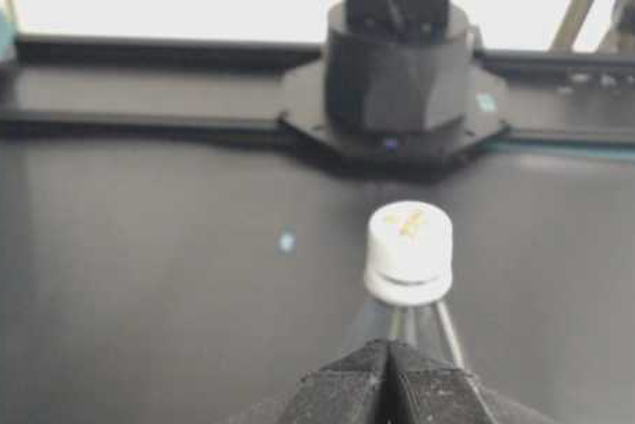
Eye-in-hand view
width of the bottle cap located at x=410, y=231 (inches)?

1.2 inches

